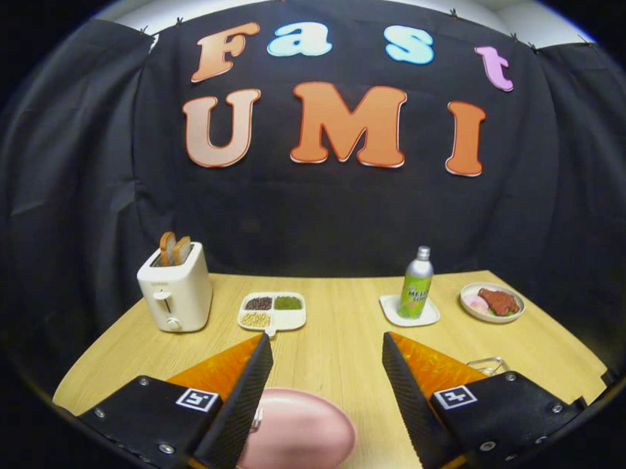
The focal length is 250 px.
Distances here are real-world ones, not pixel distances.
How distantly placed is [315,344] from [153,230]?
0.773 metres

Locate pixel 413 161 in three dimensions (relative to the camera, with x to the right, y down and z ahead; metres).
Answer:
(0.303, -0.258, 0.677)

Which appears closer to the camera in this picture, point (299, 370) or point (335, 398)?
point (335, 398)

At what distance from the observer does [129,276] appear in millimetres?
765

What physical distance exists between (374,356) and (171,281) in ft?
1.354

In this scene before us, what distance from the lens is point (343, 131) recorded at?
0.663m

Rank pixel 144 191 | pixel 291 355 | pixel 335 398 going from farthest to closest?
pixel 144 191
pixel 291 355
pixel 335 398

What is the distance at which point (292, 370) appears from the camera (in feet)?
1.196

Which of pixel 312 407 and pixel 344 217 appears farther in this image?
pixel 344 217

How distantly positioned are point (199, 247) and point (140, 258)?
1.628ft

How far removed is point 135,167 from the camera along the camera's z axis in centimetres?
75.1

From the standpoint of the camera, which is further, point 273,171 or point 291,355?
point 273,171

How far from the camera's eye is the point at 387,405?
0.269 meters

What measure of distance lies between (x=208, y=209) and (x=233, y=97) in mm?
444

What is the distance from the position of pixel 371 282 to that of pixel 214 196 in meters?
0.605

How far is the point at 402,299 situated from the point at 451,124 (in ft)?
2.058

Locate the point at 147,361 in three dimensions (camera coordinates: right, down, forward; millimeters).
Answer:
(-326, 278, 329)

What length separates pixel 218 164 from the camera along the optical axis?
73.3 centimetres

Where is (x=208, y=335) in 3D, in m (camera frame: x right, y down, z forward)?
(-0.228, 0.247, 0.456)

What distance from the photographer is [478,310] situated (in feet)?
1.613

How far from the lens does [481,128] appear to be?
0.606 m

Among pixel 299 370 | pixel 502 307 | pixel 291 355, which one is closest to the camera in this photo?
pixel 299 370

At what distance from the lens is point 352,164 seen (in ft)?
2.295
